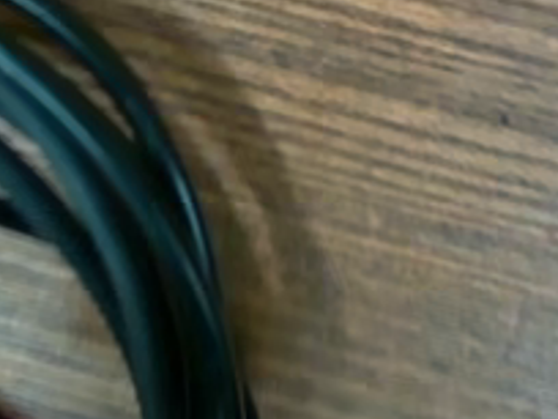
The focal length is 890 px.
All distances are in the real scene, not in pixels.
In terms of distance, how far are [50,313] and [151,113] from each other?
1.24 inches

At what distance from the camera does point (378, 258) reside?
4.30 inches

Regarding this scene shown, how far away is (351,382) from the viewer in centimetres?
11.4

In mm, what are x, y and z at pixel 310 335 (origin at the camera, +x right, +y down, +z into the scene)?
(3, 15, 113)

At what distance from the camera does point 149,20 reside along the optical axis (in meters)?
0.10

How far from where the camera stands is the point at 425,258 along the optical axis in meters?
0.11

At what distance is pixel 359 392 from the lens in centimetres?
11.5

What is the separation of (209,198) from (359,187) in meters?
0.02

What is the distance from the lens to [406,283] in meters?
0.11

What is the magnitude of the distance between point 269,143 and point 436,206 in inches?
0.81

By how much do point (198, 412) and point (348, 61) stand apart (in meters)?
0.04

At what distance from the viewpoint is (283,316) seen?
0.367ft

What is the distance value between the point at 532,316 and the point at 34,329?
0.06 metres

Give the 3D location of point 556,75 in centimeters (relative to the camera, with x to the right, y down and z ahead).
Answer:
(3.0, -1.5, 10.2)

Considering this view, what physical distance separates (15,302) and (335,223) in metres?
0.04

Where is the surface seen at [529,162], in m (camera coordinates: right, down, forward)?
(0.028, -0.005, 0.105)

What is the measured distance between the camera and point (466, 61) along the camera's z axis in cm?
10.2

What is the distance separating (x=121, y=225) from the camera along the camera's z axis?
97mm
